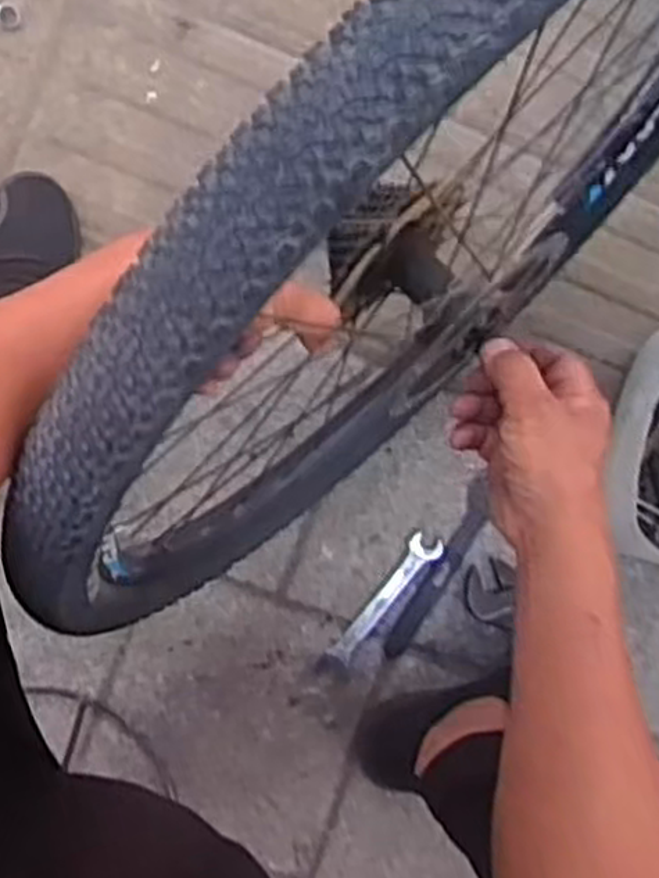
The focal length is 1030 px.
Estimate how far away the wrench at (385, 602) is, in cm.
101.7
